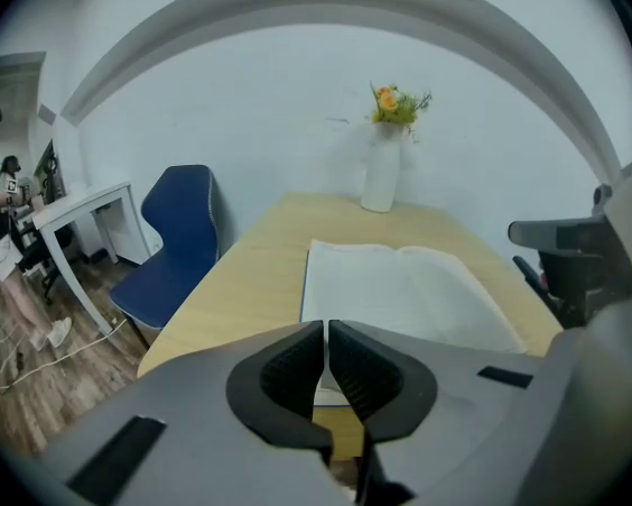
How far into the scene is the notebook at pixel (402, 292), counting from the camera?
203 millimetres

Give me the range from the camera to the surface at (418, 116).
400 millimetres

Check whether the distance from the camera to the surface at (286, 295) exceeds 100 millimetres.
yes

